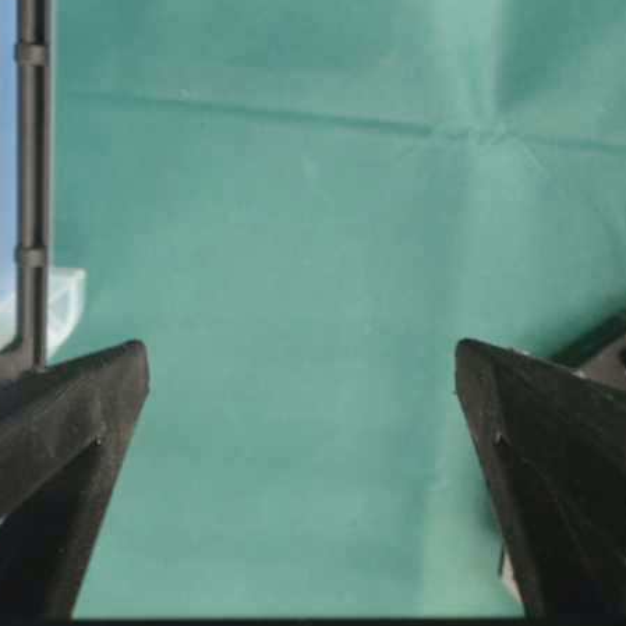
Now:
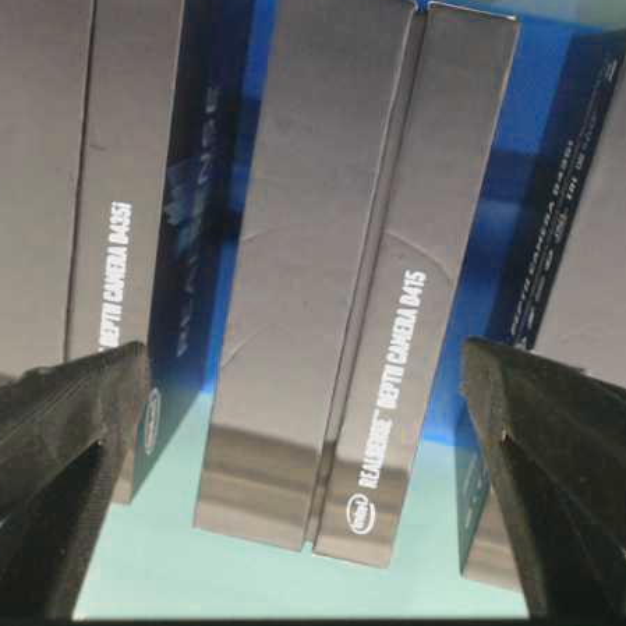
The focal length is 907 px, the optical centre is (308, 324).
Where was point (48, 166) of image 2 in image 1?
out of view
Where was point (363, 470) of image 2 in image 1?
out of view
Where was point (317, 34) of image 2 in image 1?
out of view
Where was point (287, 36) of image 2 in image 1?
out of view
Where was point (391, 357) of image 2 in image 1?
out of view
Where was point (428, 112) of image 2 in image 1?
out of view
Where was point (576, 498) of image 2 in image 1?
on the gripper
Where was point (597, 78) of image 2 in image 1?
out of view
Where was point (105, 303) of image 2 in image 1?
out of view
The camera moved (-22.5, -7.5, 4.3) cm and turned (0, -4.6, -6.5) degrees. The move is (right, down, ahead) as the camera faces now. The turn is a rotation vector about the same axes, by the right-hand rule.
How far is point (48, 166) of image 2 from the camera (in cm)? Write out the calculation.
Match in image 1: out of view, so can't triangulate
Depth by eye: about 22.6 cm
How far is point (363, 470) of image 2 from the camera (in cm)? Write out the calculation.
Match in image 1: out of view, so can't triangulate
Depth by eye: about 23.9 cm
